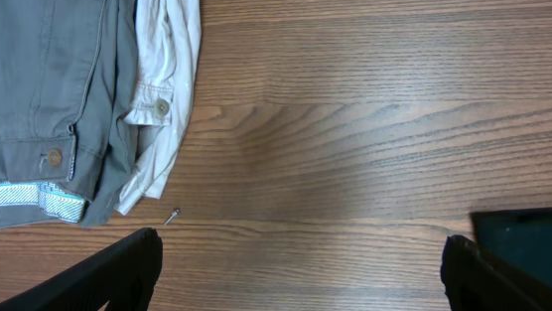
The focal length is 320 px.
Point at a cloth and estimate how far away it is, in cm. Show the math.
Position in the image: (167, 11)
Edge pixels: (137, 82), (191, 86)
Size in the image = √((191 − 137)² + (86 − 82)²) = 54 px
Physical size ≈ 5.0 cm
Depth = focal length × physical size ÷ size in the image = 320 × 5.0 ÷ 54 = 29.6 cm
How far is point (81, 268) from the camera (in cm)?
6.7
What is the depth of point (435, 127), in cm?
32.7
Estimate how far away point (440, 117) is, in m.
0.33
